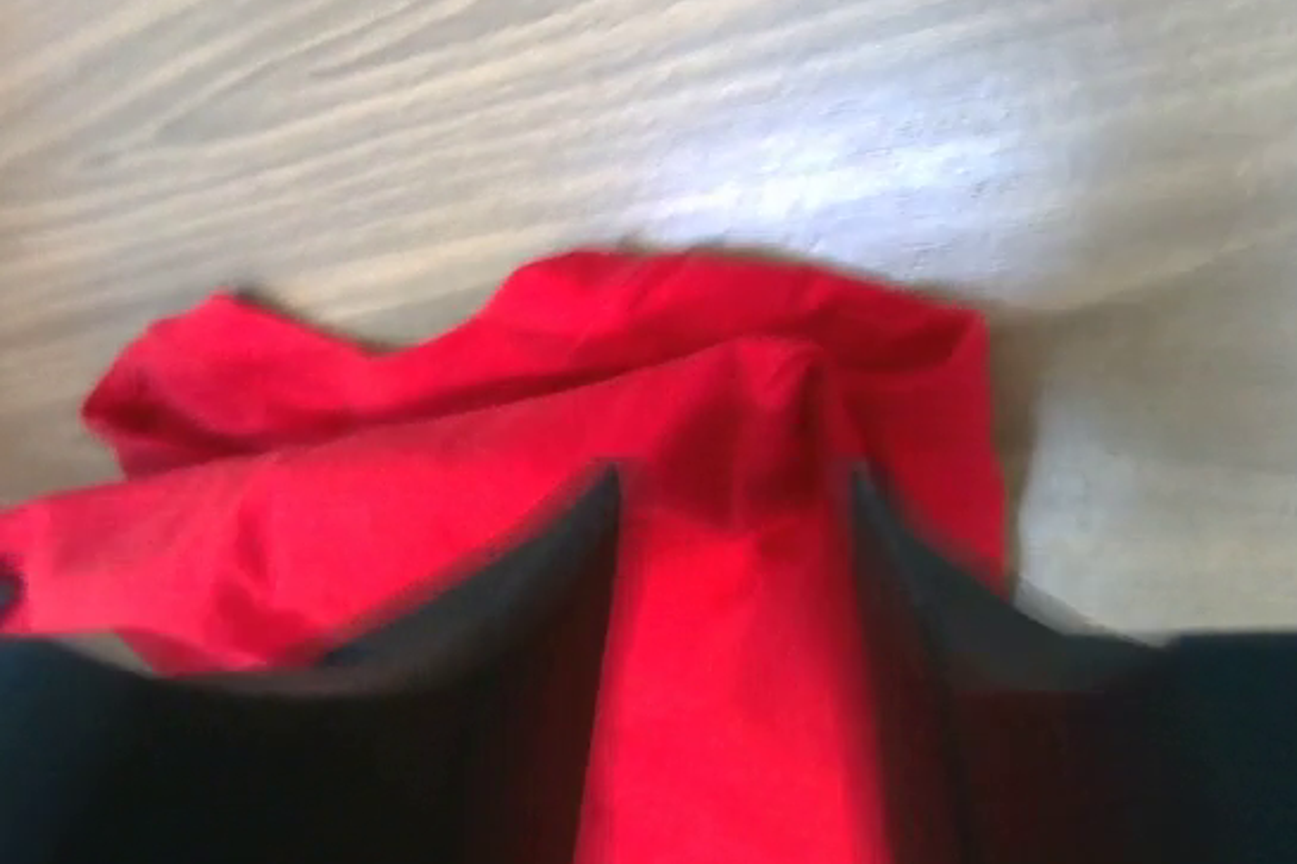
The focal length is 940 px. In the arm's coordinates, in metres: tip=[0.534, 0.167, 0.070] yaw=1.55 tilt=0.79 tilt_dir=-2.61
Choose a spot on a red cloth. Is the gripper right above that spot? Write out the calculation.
Red cloth: pixel (315, 477)
Where the gripper would land: (804, 428)
Gap right in the image ≈ -0.115 m
Gap up in the image ≈ -0.021 m
Image right, in the arm's axes = (cos(yaw), sin(yaw)) = (cos(1.55), sin(1.55)) = (0.021, 1.000)
Image up, in the arm's axes = (-sin(yaw), cos(yaw)) = (-1.000, 0.021)
Move = gap right × image right + gap up × image up = -0.115 × (0.021, 1.000) + (-0.021) × (-1.000, 0.021) = (0.019, -0.115) m
Target = tip + move = (0.534, 0.167) + (0.019, -0.115) = (0.553, 0.052) m
Length of the move = √(0.019² + (-0.115)²) = 0.117 m
Lined up (within 0.02 m)? 0.117 ≥ 0.02, so no
